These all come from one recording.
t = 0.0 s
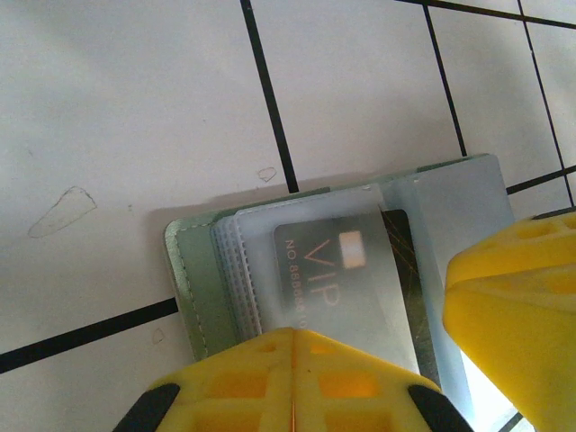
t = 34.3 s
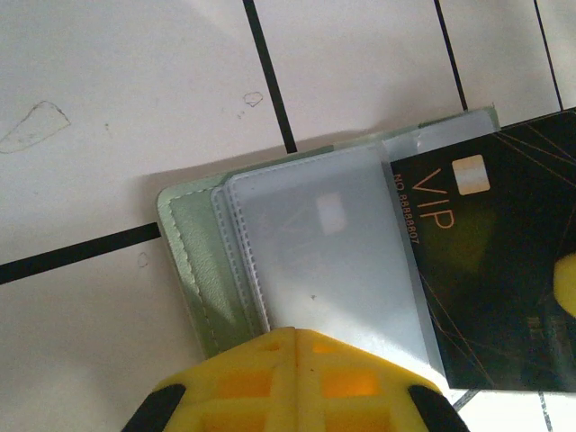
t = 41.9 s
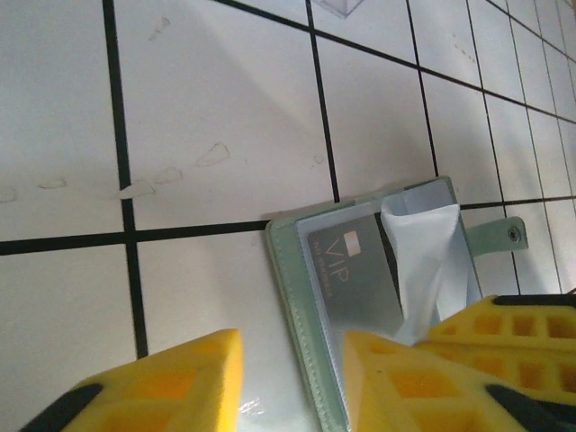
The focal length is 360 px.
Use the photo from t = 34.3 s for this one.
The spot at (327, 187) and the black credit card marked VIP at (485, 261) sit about 50 mm from each other.
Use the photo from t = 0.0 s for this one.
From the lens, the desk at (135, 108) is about 96 mm away.
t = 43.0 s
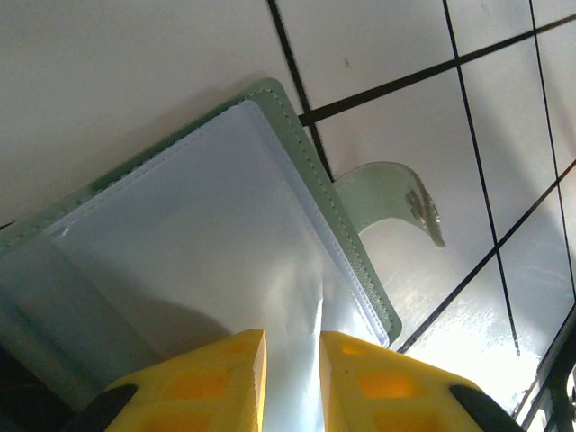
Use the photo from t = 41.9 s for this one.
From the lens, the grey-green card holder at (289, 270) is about 148 mm away.
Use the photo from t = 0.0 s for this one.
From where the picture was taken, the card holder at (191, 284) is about 92 mm away.
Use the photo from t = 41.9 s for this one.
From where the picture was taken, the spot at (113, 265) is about 114 mm away.
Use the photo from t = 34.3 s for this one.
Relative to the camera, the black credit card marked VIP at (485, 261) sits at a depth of 100 mm.
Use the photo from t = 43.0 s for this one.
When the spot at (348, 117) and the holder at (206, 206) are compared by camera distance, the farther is the spot at (348, 117).
